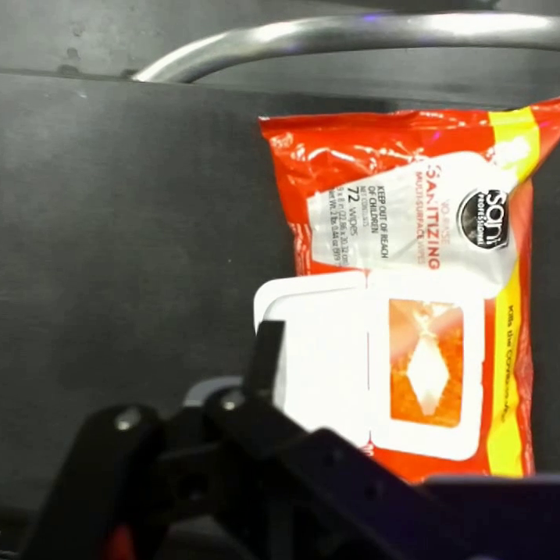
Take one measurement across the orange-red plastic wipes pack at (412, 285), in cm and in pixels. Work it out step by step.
Physical size ≈ 14.4 cm
Endpoints: (274, 280), (530, 290)
Size in pixels = √((530 − 274)² + (290 − 280)²) = 256 px
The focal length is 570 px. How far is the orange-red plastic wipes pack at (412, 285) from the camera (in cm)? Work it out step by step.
Depth = focal length × physical size ÷ size in pixels = 570 × 14.4 ÷ 256 = 32.1 cm
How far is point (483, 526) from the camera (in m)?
0.080
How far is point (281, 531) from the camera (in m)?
0.096
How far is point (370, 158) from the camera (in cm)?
30.1
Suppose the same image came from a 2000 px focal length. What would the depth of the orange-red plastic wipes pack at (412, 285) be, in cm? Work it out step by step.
Depth = focal length × physical size ÷ size in pixels = 2000 × 14.4 ÷ 256 = 112.5 cm
